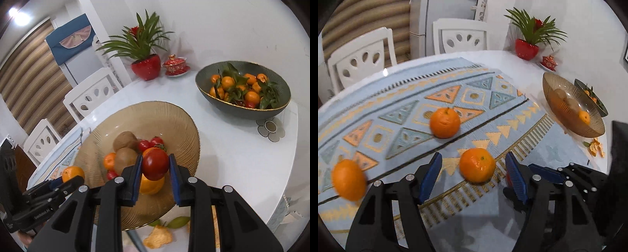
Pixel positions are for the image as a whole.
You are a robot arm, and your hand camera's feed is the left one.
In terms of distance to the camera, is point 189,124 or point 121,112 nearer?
point 189,124

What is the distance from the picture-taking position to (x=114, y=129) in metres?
0.30

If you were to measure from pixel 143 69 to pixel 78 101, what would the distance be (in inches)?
17.65

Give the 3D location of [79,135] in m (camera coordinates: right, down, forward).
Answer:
(-0.326, 0.031, 0.443)

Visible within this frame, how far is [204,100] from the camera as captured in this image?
0.33 meters

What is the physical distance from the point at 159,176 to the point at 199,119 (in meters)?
0.22

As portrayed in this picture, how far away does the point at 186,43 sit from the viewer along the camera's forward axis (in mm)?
414

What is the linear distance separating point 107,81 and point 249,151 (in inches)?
30.69

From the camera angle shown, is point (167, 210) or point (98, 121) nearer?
point (167, 210)

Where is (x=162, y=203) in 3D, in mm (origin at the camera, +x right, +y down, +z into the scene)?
(11, 114, 154)

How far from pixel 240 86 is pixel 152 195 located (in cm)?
31.9

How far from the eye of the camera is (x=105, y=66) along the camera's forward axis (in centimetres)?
76.4

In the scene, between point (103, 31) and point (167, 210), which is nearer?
point (167, 210)

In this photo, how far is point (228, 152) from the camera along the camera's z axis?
0.643ft

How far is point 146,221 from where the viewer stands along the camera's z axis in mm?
114

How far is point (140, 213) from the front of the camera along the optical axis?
15.3 centimetres

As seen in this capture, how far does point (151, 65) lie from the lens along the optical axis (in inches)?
20.19
